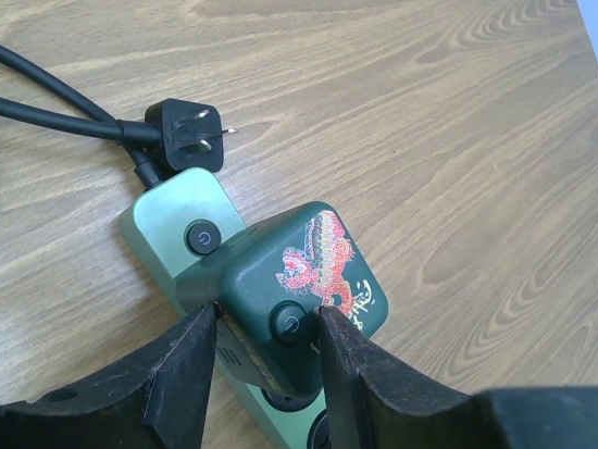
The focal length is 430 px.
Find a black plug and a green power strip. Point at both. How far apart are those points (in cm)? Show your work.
Black plug: pixel (191, 125), depth ≈ 20.2 cm
Green power strip: pixel (156, 222), depth ≈ 18.7 cm
Gap in the image plane ≈ 4.9 cm
Depth gap = 20.2 - 18.7 = 1.5 cm
Distance = √(gap in the image plane² + depth gap²) = √(4.9² + 1.5²) = 5.1 cm
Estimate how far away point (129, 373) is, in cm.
8.7
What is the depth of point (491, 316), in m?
0.334
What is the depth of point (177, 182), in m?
0.192
